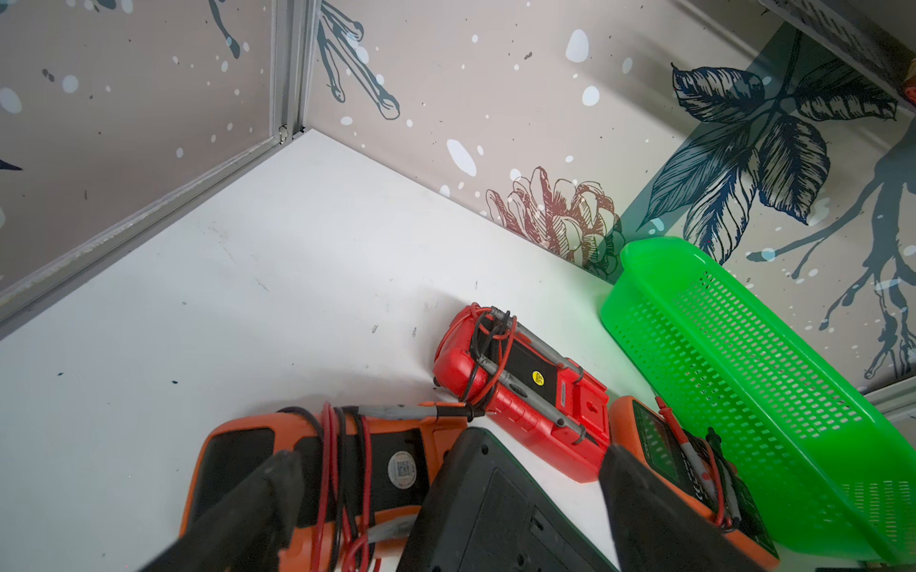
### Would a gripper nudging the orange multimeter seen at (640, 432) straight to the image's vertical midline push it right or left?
left

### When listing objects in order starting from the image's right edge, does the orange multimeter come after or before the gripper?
before

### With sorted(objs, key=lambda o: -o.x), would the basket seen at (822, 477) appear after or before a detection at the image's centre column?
before

